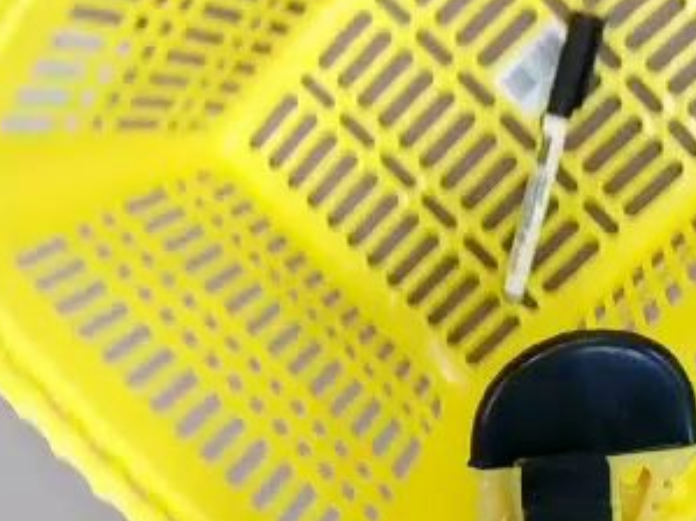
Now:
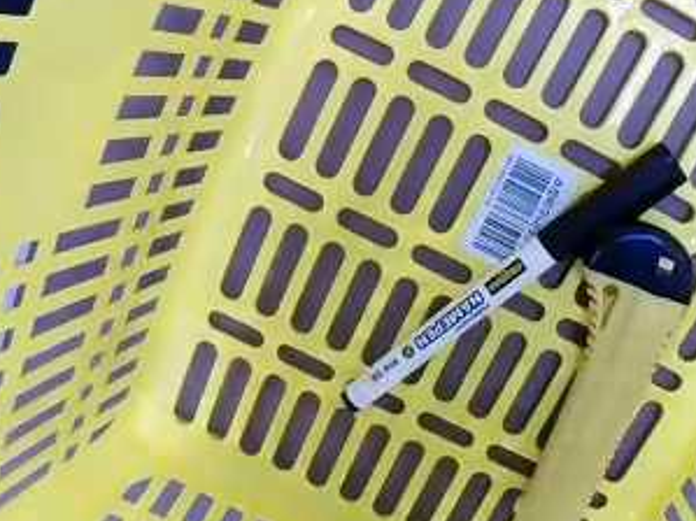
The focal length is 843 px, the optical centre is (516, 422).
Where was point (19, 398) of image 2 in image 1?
[170, 53]
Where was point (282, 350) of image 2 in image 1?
[344, 115]
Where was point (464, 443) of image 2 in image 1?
[449, 226]
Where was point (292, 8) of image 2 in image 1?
out of view
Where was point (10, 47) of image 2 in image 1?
out of view
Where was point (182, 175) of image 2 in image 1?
out of view
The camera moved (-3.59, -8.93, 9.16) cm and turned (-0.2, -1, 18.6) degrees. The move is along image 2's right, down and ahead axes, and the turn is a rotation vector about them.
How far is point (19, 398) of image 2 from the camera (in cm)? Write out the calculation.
Match in image 1: (170, 53)
Lens distortion: too large to triangulate
Estimated depth ≈ 20.1 cm
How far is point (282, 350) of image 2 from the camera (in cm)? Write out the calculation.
Match in image 1: (344, 115)
Lens distortion: too large to triangulate
Estimated depth ≈ 28.8 cm
